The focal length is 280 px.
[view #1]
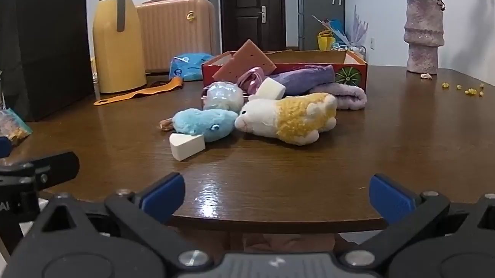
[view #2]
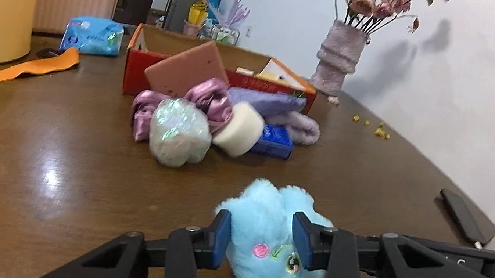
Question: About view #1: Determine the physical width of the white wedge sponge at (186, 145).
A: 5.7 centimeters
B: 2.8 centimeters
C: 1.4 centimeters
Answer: B: 2.8 centimeters

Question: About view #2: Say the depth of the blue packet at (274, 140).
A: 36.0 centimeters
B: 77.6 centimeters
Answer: A: 36.0 centimeters

